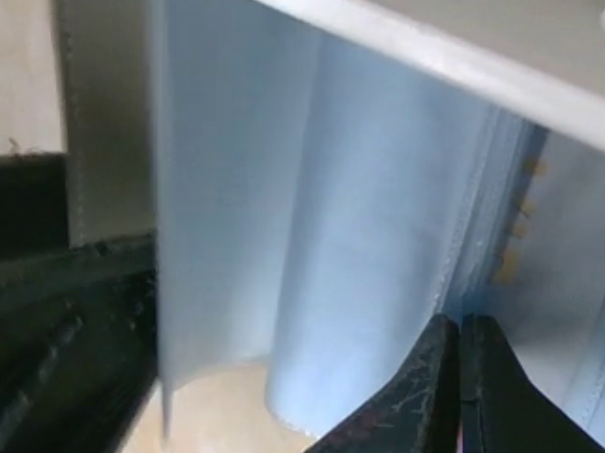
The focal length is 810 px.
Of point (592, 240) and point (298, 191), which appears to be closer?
point (592, 240)

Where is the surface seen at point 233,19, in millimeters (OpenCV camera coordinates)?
(-11, -35, 143)

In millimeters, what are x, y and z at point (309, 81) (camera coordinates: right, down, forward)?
(2, -26, 146)

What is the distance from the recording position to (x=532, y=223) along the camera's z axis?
0.129 m

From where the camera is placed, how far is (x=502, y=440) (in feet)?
0.276

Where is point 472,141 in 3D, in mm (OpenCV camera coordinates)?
(27, -14, 128)

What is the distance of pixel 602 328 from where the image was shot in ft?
0.425

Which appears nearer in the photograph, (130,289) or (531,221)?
(531,221)

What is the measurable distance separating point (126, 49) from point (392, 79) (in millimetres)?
54

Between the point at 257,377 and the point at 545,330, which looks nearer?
the point at 545,330

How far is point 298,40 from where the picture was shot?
0.473 ft

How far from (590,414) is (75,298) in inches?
3.62

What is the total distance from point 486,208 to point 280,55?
0.149ft

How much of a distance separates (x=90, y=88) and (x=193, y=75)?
2.6 cm

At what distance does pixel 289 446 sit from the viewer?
21.4 cm

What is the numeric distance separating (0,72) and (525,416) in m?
0.201

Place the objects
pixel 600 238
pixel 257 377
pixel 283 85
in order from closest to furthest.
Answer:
1. pixel 600 238
2. pixel 283 85
3. pixel 257 377

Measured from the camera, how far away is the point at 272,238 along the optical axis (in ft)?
0.534

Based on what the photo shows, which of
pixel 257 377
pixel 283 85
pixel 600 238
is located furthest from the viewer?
pixel 257 377

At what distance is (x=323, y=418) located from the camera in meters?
0.166

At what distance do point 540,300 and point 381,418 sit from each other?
0.167 ft

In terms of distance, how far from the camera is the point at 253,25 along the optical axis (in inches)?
5.64

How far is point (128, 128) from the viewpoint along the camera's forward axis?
0.168m
